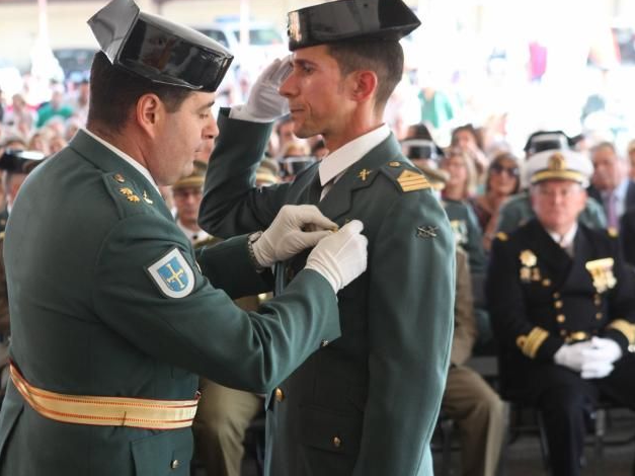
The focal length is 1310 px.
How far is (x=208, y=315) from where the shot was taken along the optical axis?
204 cm

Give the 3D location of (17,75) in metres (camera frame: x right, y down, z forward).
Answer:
(-5.84, -3.17, 25.71)

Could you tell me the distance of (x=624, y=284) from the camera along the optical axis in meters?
5.29

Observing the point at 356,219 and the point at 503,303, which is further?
the point at 503,303

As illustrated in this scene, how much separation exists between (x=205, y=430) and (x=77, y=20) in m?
26.9

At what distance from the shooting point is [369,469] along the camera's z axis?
230cm

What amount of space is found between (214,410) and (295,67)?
7.82 ft

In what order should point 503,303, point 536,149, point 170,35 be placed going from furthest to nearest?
point 536,149, point 503,303, point 170,35

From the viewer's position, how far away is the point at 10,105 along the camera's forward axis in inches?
678

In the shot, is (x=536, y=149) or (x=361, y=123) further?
(x=536, y=149)

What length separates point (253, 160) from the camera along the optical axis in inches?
109

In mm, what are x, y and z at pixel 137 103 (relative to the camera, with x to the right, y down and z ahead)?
(-296, -220, 2161)

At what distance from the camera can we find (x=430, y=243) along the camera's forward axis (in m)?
2.30

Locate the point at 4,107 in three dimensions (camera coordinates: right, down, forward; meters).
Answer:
(-4.02, -1.67, 16.95)

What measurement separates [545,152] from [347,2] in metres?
3.23

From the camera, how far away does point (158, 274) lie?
2022mm

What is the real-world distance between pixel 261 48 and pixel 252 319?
2469 cm

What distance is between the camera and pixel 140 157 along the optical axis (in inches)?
86.5

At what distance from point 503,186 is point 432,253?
5273 millimetres

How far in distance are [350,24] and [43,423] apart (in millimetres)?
898

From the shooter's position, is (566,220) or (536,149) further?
(536,149)

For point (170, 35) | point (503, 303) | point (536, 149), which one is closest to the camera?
point (170, 35)

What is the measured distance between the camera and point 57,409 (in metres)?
2.13
